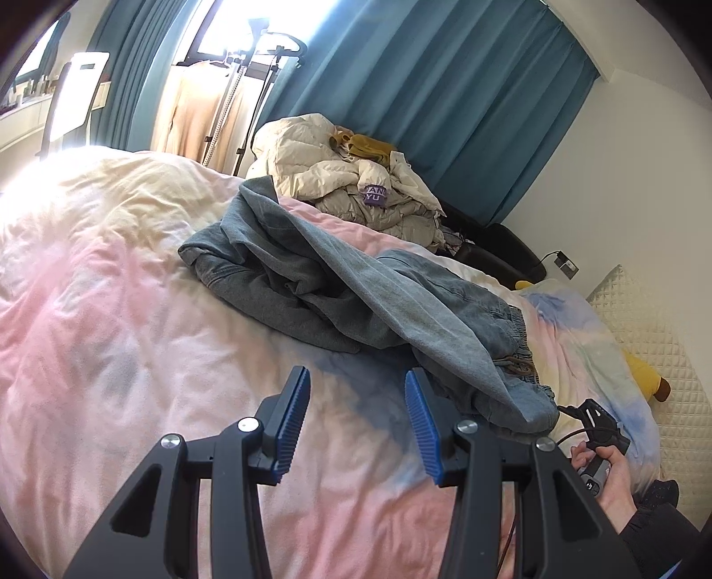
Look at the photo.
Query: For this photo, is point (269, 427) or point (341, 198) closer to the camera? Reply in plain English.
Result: Looks like point (269, 427).
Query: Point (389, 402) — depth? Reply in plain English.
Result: Roughly 12.6 inches.
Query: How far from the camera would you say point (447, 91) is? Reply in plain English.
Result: 44.3 inches from the camera.
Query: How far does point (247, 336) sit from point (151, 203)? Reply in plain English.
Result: I get 10.1 inches.
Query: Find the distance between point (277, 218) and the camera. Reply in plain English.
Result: It's about 12.3 inches away.
